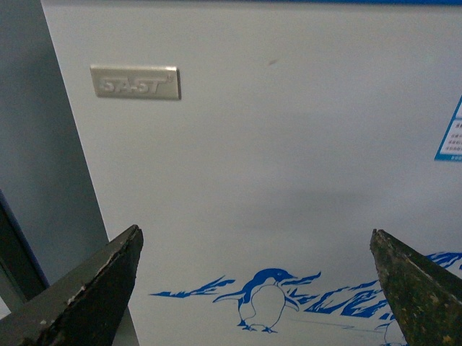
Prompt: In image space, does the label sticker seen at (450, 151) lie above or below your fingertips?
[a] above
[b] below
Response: [a] above

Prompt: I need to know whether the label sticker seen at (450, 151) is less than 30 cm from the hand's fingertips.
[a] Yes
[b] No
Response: [a] Yes

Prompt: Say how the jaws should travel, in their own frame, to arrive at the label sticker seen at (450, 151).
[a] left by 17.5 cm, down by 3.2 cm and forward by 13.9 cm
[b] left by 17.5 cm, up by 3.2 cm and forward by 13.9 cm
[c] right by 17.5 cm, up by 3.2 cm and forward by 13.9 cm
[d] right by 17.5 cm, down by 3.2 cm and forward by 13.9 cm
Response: [d] right by 17.5 cm, down by 3.2 cm and forward by 13.9 cm

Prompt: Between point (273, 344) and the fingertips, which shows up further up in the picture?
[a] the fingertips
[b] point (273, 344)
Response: [a] the fingertips

